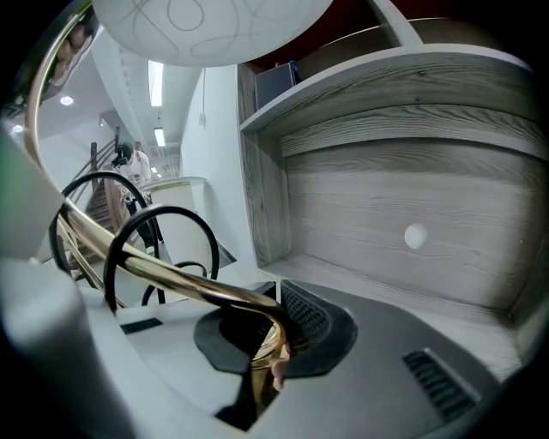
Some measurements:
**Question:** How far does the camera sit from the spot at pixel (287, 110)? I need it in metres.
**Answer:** 0.163

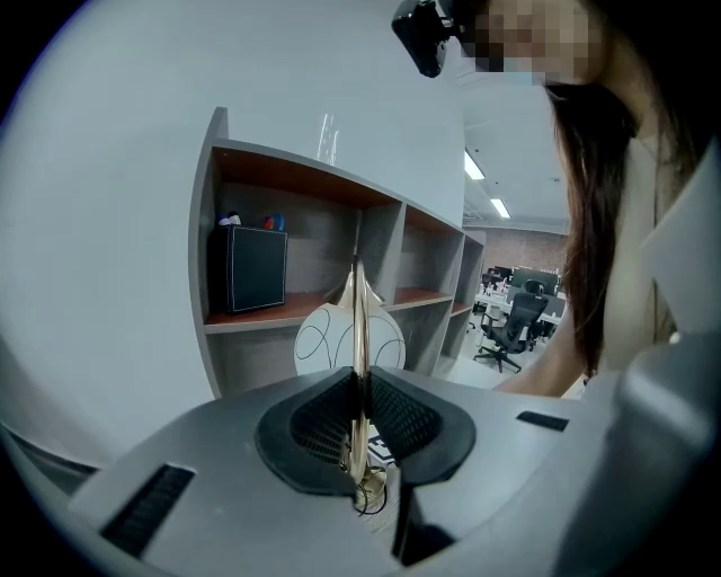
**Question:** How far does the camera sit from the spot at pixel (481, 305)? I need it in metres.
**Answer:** 3.392

